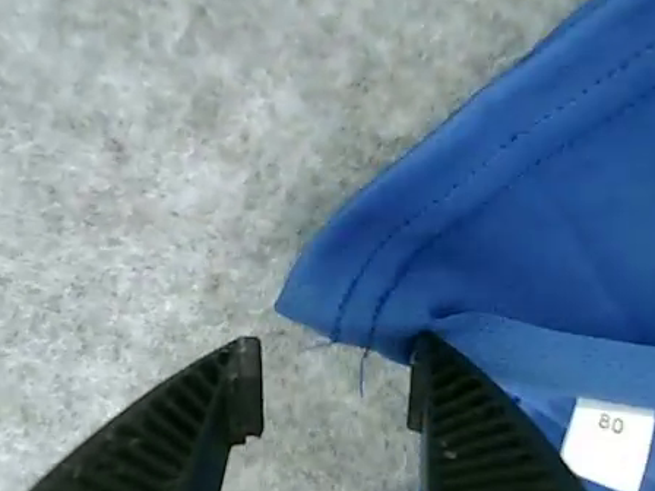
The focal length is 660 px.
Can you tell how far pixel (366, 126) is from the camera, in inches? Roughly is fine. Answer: It's roughly 5 inches from the lens.
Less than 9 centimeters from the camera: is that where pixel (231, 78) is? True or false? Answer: false
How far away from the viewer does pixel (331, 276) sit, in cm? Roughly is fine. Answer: 13 centimeters or so.
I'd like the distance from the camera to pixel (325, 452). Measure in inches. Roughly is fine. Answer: 6 inches, roughly.
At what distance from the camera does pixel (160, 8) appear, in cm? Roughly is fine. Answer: 12 centimeters, roughly.
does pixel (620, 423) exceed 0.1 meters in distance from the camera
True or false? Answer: true
